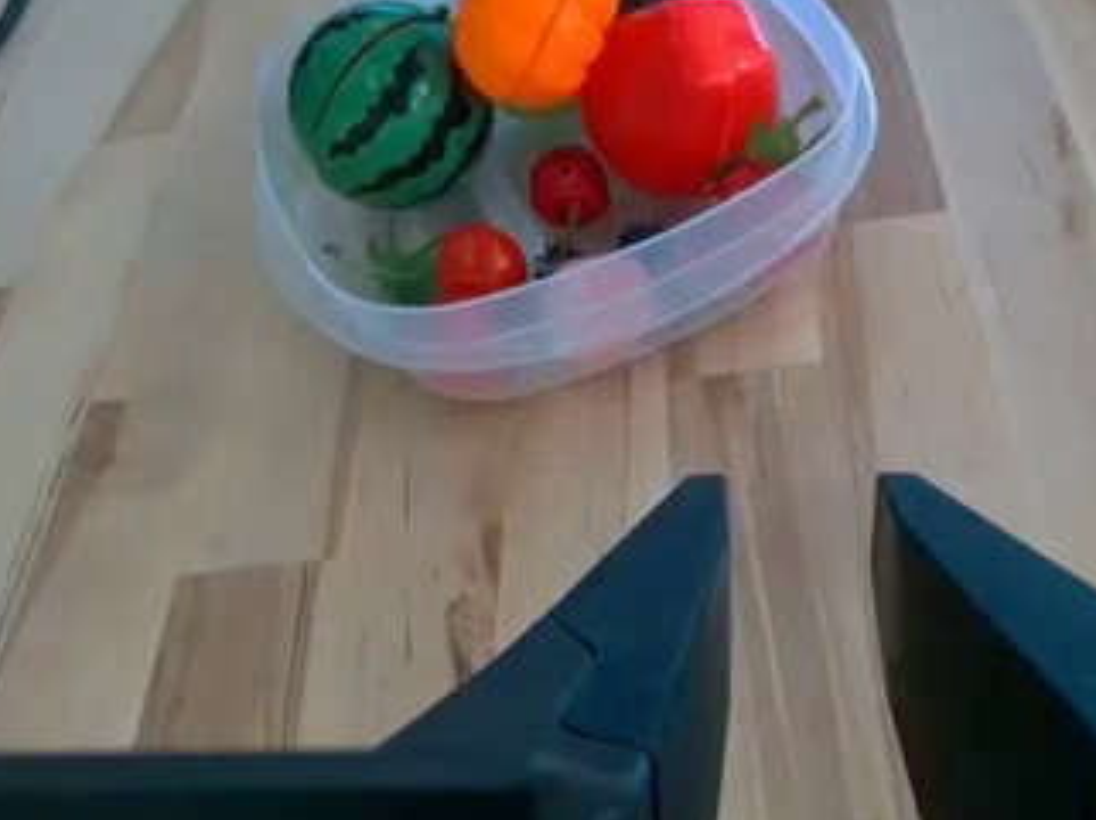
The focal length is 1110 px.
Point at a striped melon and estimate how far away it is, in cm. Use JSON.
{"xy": [377, 97], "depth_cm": 30.2}
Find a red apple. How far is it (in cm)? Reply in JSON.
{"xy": [681, 83], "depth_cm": 29.4}
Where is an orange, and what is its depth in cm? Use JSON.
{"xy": [537, 8], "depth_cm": 29.2}
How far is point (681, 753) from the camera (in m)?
0.068
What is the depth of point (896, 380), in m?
0.289
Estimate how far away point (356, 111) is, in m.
0.301
